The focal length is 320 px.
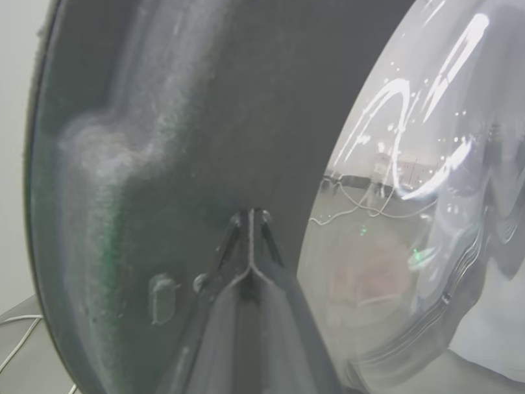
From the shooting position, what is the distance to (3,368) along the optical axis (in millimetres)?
682

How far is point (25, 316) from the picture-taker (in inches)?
31.94

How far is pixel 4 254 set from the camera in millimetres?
737

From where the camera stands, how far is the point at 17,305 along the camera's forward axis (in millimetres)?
799

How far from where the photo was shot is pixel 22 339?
2.475ft
